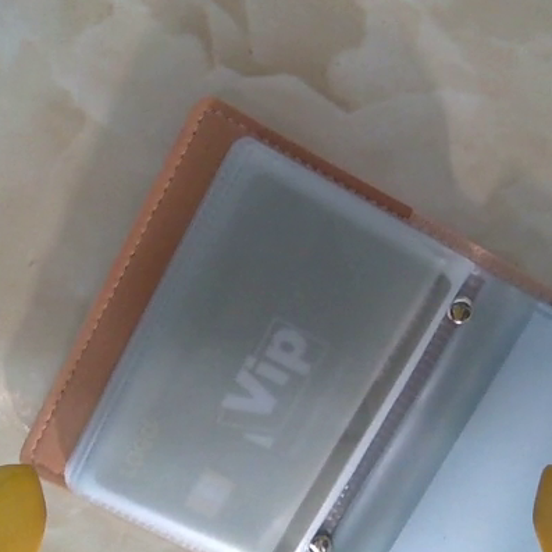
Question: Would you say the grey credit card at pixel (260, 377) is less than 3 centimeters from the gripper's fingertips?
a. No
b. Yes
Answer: a

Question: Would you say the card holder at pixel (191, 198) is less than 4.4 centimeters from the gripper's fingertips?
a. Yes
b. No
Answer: b

